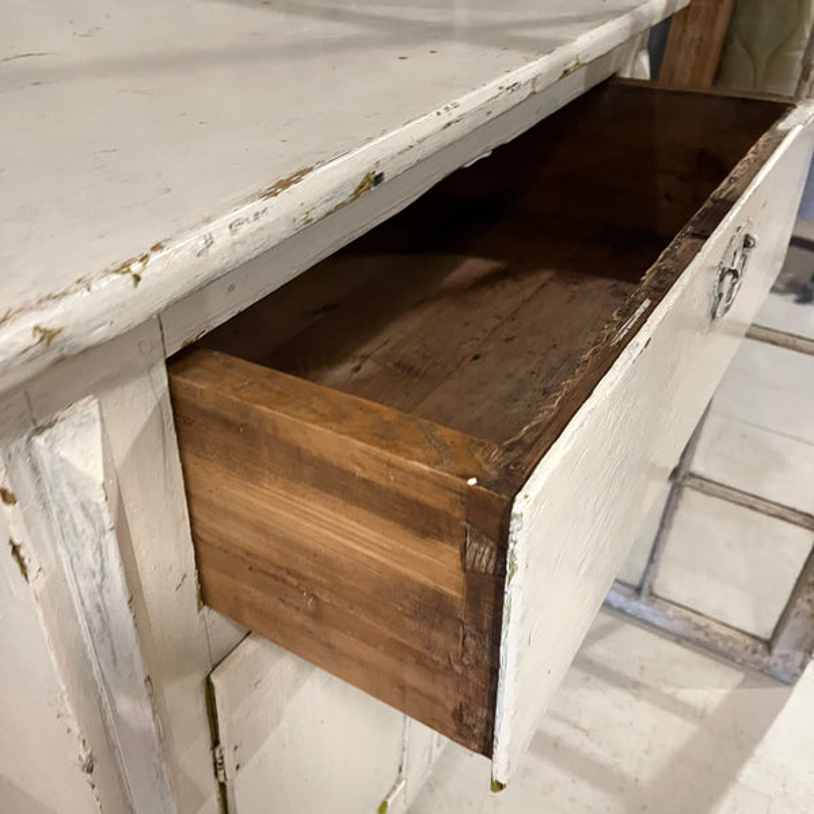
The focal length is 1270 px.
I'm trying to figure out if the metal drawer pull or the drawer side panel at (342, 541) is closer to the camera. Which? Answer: the drawer side panel
